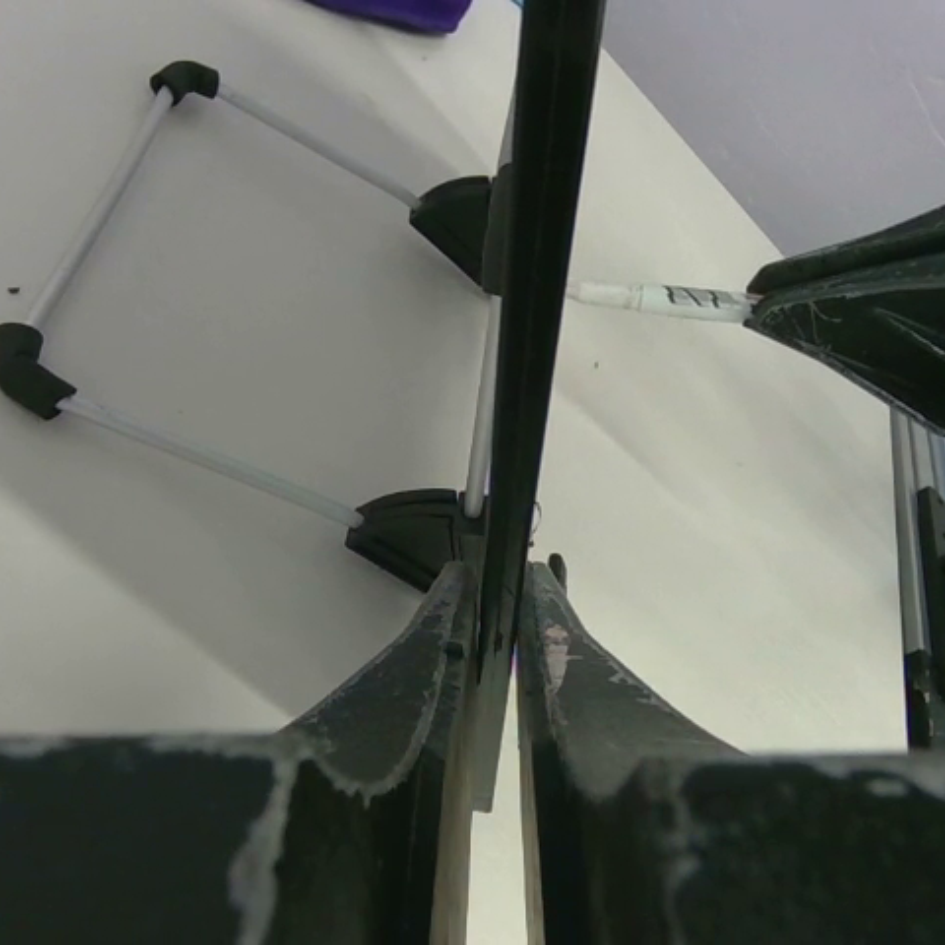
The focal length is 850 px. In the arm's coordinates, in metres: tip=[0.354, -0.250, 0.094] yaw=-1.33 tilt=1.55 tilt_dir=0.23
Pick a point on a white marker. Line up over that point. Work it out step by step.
White marker: pixel (658, 300)
Going straight down, the gripper lands at: (270, 738)
Gap right in the picture ≈ 0.081 m
Gap up in the picture ≈ 0.148 m
Picture right, in the arm's axes = (cos(yaw), sin(yaw)) = (cos(-1.33), sin(-1.33)) = (0.238, -0.971)
Picture up, in the arm's axes = (-sin(yaw), cos(yaw)) = (0.971, 0.238)
Move = gap right × picture right + gap up × picture up = 0.081 × (0.238, -0.971) + 0.148 × (0.971, 0.238) = (0.163, -0.043) m
Goal = tip + move = (0.354, -0.250) + (0.163, -0.043) = (0.517, -0.293) m
Length of the move = √(0.163² + (-0.043)²) = 0.169 m
Lined up before moving (within 0.02 m)? 0.169 ≥ 0.02, so no
